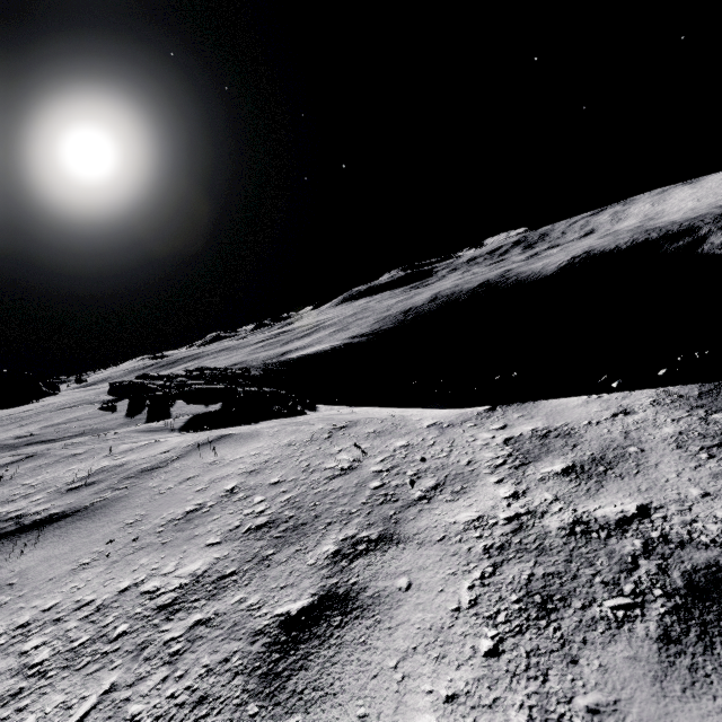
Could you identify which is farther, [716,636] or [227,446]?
[227,446]

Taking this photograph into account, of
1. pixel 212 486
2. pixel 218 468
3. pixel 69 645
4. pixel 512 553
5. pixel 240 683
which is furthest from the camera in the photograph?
pixel 218 468

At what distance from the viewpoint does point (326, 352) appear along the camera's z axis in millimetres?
60875

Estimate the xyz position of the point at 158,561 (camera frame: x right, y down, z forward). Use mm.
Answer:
(-1023, 1011, 1823)

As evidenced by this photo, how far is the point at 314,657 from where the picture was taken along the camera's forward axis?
104 centimetres

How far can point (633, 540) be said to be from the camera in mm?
1168

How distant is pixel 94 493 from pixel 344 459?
2310mm

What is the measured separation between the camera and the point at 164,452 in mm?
3869

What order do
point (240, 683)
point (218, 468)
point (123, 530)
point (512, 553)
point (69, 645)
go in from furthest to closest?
1. point (218, 468)
2. point (123, 530)
3. point (69, 645)
4. point (512, 553)
5. point (240, 683)

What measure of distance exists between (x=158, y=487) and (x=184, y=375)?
28.3 meters

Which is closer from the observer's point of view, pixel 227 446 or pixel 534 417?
pixel 534 417

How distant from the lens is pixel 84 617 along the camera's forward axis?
152cm

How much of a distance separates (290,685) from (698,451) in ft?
6.04

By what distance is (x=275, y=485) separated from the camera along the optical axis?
2.37 metres

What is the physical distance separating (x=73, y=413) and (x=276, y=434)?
14.8 metres

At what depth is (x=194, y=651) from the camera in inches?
46.3

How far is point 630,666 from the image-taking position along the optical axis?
81 centimetres

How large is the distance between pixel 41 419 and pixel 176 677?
726 inches

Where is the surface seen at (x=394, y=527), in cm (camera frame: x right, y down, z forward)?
(15, 74, 160)

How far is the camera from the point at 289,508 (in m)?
2.03

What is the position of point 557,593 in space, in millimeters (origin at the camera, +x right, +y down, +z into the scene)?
(568, 672, 1041)

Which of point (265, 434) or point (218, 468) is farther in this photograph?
point (265, 434)

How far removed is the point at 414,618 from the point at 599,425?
1636 millimetres
